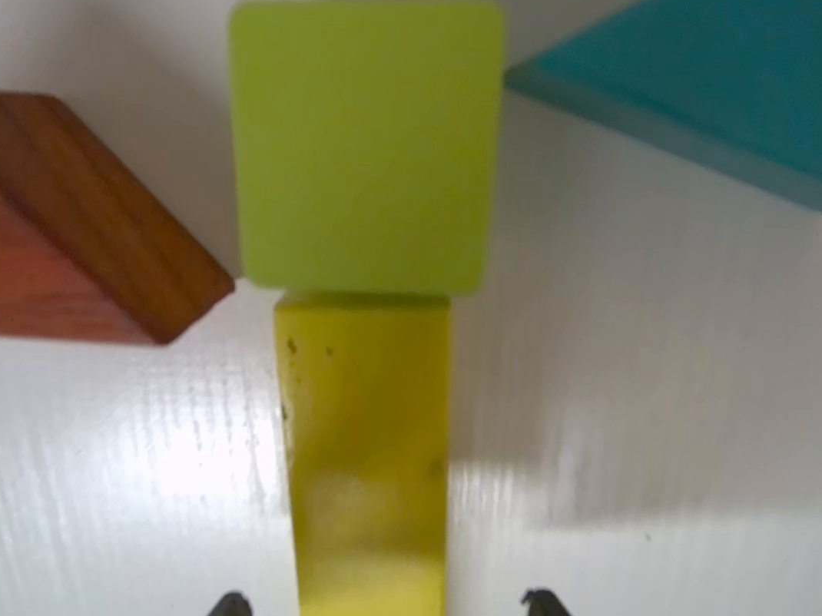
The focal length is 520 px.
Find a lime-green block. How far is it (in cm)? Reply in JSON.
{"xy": [367, 85], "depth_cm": 6.0}
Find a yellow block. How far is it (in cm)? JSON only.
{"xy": [362, 348], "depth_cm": 8.0}
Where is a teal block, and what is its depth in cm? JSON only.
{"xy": [793, 66], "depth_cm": 6.2}
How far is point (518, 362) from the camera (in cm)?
10.6
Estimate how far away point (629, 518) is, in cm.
11.7
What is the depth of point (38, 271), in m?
0.07
